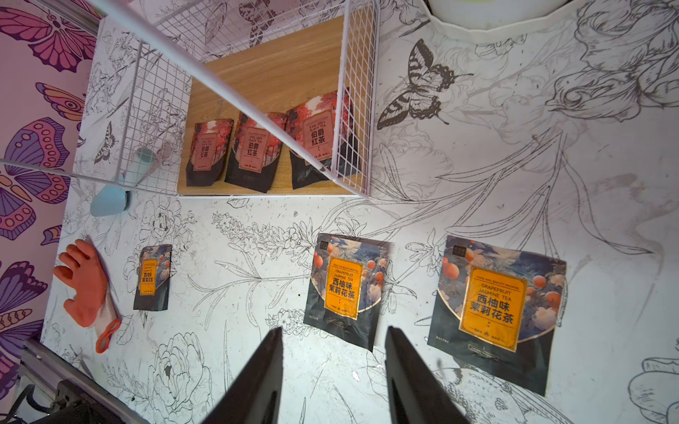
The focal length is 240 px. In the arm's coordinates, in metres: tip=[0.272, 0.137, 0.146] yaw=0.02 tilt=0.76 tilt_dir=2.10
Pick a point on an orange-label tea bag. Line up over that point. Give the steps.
Orange-label tea bag: at (496, 292)
Spot straight below the gripper: (399, 294)
Offset right in the picture ≈ 0.075 m
Offset up in the picture ≈ 0.007 m
Picture right, in the arm's axes = (cos(yaw), sin(yaw)) = (cos(0.02), sin(0.02)) = (1.000, 0.020)
Picture up, in the arm's axes = (-sin(yaw), cos(yaw)) = (-0.020, 1.000)
Move = offset right × picture right + offset up × picture up = 0.075 × (1.000, 0.020) + 0.007 × (-0.020, 1.000) = (0.075, 0.009) m
New position = tip + move = (0.272, 0.137) + (0.075, 0.009) = (0.347, 0.146) m
Length of the move = √(0.075² + 0.009²) = 0.076 m
Lined up already (within 0.02 m)? 0.076 ≥ 0.02, so no
